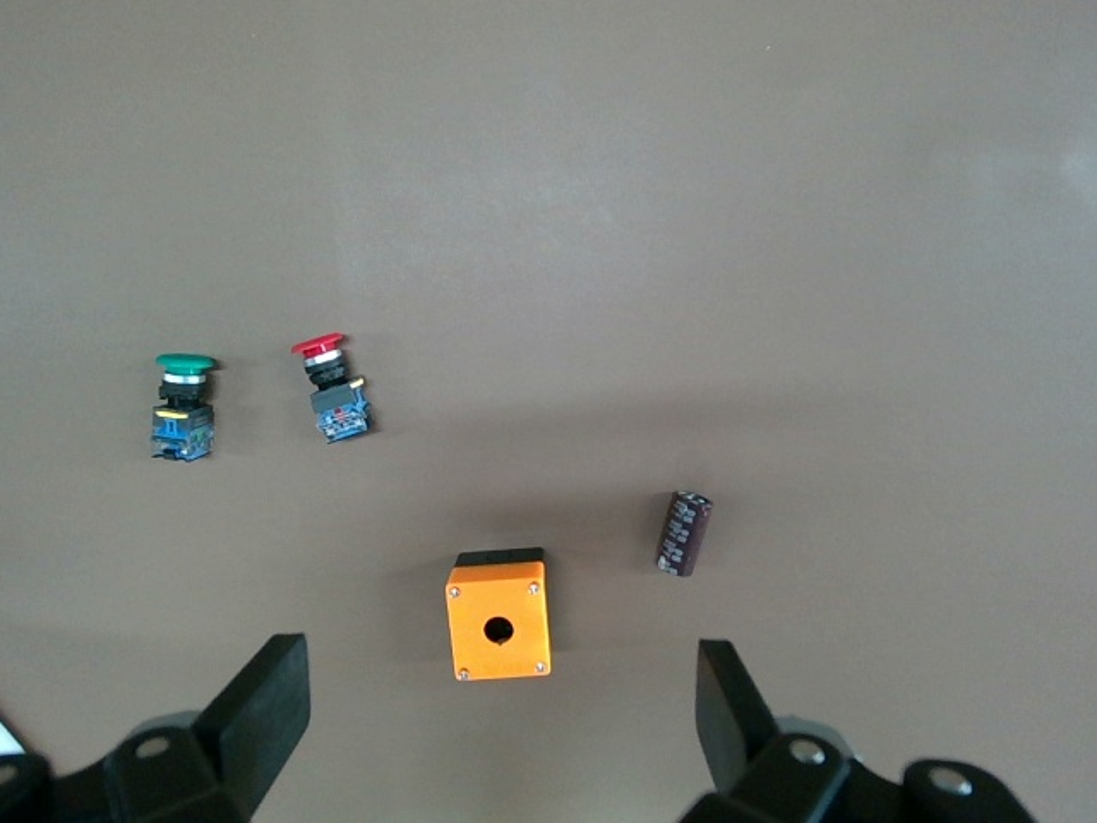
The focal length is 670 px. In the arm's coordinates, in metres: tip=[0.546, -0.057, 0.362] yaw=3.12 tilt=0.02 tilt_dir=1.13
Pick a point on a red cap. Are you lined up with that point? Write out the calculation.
Red cap: at (321, 343)
Where the gripper would land: (539, 425)
Error right in the picture ≈ -0.159 m
Error up in the picture ≈ 0.068 m
Picture right, in the arm's axes = (cos(yaw), sin(yaw)) = (cos(3.12), sin(3.12)) = (-1.000, 0.022)
Picture up, in the arm's axes = (-sin(yaw), cos(yaw)) = (-0.022, -1.000)
Move = error right × picture right + error up × picture up = -0.159 × (-1.000, 0.022) + 0.068 × (-0.022, -1.000) = (0.158, -0.071) m
Goal = tip + move = (0.546, -0.057) + (0.158, -0.071) = (0.704, -0.128) m
Length of the move = √(0.158² + (-0.071)²) = 0.173 m
Lined up (within 0.02 m)? 0.173 ≥ 0.02, so no
